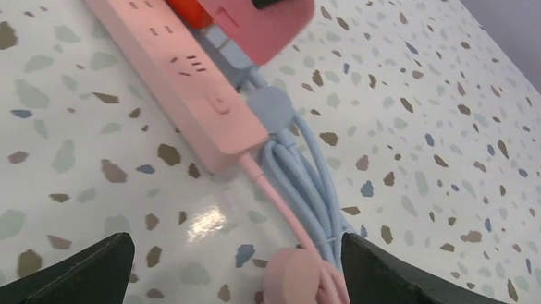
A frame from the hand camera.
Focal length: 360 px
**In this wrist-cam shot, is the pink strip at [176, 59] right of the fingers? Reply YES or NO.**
NO

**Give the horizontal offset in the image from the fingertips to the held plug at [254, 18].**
0.8 centimetres right

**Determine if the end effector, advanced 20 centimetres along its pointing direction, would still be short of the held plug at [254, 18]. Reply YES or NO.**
NO

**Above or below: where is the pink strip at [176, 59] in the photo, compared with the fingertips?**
above

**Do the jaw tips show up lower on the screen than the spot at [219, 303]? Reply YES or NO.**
NO

